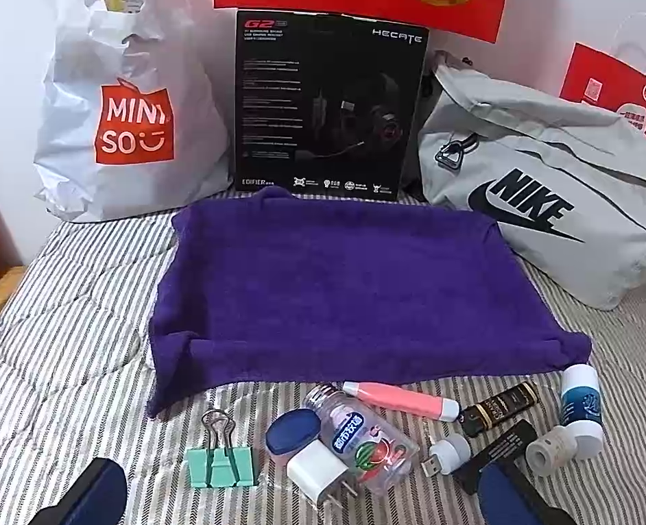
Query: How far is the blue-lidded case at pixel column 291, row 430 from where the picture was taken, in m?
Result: 0.238m
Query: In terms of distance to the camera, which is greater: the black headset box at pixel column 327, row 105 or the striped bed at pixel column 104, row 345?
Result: The black headset box
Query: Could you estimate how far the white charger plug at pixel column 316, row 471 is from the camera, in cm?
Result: 22.6cm
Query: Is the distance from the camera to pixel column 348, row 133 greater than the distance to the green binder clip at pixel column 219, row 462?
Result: Yes
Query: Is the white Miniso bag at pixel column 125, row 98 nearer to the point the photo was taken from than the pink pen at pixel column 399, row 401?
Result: No
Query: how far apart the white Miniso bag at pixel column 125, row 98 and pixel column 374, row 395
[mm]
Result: 361mm
